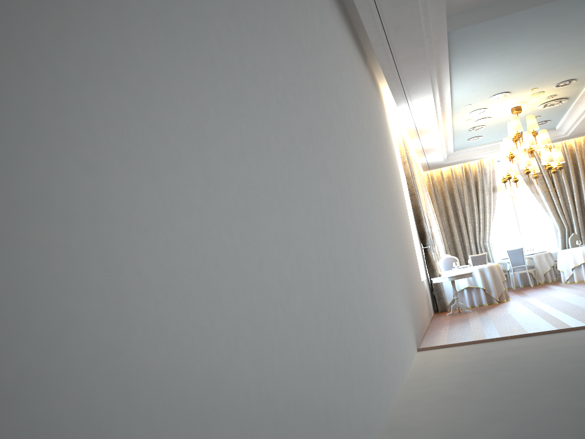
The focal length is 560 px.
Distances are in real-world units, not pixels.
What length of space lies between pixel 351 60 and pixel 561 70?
6.32m

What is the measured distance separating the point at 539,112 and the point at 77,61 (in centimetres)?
1471

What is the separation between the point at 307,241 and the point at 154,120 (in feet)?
5.05

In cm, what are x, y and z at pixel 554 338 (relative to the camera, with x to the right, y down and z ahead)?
(302, 136, 649)

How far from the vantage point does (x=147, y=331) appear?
53.3 inches

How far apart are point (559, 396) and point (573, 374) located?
28.7 inches

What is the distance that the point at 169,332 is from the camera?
4.76 feet

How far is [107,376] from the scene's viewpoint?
46.1 inches

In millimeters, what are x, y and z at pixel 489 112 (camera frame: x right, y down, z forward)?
(4656, -2519, 13348)

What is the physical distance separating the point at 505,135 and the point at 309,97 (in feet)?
45.3

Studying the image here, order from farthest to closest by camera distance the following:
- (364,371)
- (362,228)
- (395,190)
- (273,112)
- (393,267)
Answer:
1. (395,190)
2. (393,267)
3. (362,228)
4. (364,371)
5. (273,112)

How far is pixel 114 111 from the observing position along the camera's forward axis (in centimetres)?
141

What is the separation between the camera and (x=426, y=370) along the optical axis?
586 centimetres

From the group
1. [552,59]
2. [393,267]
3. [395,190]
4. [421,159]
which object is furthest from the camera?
[421,159]

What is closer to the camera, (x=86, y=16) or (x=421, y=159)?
(x=86, y=16)

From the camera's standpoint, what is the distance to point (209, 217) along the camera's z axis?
6.04ft

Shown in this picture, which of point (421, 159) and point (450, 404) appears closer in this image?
point (450, 404)

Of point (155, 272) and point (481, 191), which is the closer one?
point (155, 272)

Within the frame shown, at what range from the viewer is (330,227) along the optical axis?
144 inches

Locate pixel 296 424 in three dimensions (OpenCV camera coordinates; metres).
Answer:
(0.02, 0.82, 2.25)

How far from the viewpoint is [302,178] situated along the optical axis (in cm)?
320

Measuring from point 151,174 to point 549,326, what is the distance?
698cm

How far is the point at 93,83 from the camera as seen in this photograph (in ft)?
4.43
